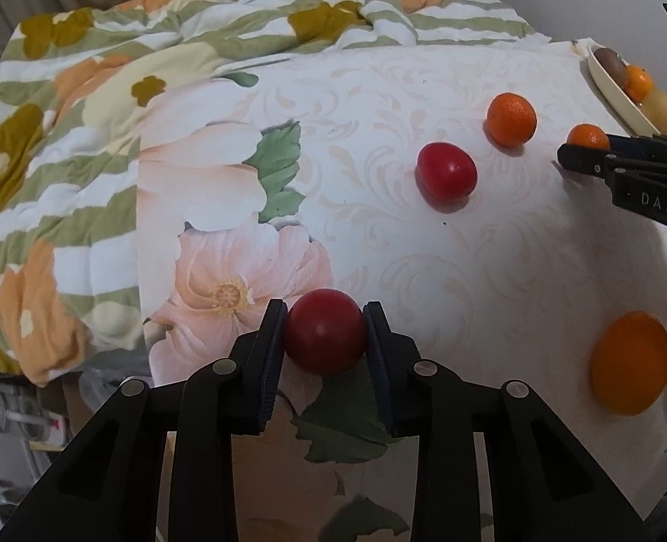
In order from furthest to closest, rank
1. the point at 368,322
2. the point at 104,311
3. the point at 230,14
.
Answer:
the point at 230,14
the point at 104,311
the point at 368,322

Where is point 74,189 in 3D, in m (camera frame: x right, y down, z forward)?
(-0.423, -0.116, 0.361)

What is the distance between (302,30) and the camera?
0.46m

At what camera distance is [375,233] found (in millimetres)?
149

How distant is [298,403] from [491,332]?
0.09m

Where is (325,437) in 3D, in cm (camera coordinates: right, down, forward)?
(-0.3, 7.1, 11.8)

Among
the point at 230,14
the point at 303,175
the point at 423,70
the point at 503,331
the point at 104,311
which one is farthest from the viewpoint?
the point at 230,14

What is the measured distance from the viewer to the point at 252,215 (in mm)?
150

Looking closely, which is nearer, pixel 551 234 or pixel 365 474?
pixel 365 474

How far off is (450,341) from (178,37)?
776 millimetres

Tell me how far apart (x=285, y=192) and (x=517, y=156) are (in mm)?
154

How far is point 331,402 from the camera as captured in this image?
0.404 feet

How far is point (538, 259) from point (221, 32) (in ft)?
2.26

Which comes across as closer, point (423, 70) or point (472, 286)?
point (472, 286)

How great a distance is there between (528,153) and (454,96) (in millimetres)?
68

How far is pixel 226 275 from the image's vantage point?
13.9 centimetres

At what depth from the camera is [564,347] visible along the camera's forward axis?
131 mm

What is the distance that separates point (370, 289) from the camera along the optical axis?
0.14m

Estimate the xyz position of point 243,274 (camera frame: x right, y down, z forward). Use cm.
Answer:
(-4.2, 0.2, 14.0)

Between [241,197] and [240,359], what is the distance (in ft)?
0.32

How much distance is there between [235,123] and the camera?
171 mm

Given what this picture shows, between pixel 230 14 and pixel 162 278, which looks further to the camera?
pixel 230 14

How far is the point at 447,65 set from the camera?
0.662ft
